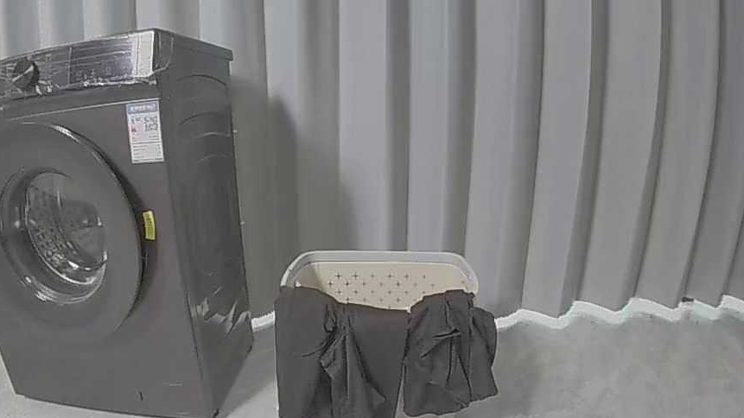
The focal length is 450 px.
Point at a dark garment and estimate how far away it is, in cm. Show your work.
Position in the image: (451, 333)
Edge pixels: (406, 353), (494, 352)
Apparent span = √((494 - 406)² + (353 - 352)²) = 88 px
Actual span ≈ 16.1 cm
Depth = focal length × actual span / apparent span = 450 × 16.1 / 88 = 82.3 cm
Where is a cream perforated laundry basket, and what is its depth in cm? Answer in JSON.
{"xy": [359, 278], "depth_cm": 105.5}
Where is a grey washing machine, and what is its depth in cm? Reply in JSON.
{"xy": [93, 154], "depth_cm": 73.5}
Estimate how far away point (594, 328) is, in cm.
136.4
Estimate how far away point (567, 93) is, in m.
1.20
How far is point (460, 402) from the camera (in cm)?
81.0
